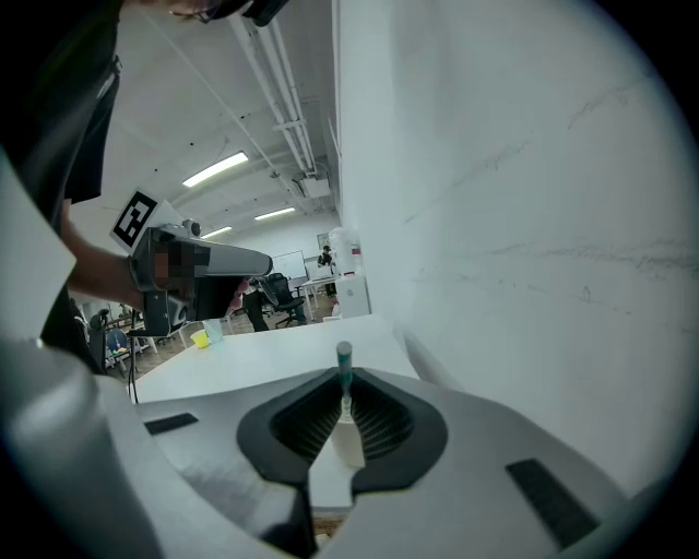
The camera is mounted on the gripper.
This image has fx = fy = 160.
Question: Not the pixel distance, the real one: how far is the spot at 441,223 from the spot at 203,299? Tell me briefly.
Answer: That's roughly 0.39 metres.

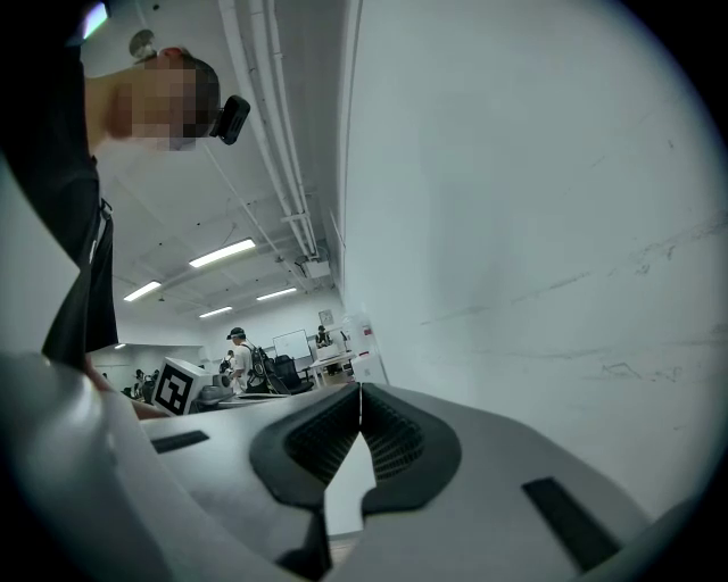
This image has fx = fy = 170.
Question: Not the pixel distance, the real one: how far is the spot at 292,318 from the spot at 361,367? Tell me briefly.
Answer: That's roughly 3.61 metres.

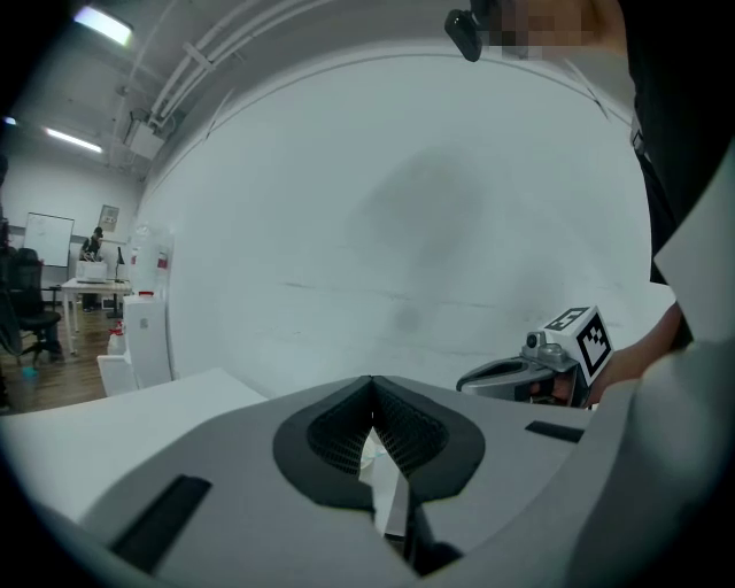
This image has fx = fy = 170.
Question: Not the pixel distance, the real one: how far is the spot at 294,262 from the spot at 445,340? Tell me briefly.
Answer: That's roughly 0.44 metres.

